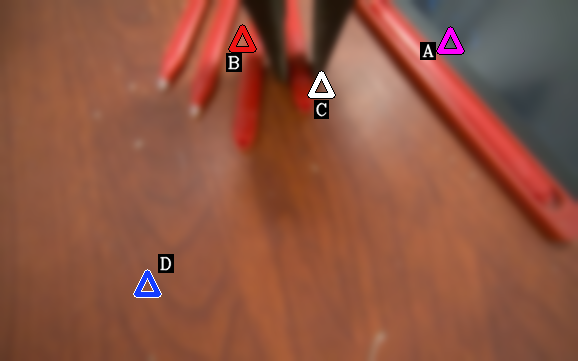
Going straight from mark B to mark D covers 10.7 cm.
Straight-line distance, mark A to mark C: 6.9 cm.
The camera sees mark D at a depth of 6.9 cm.
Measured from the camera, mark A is 10.0 cm away.
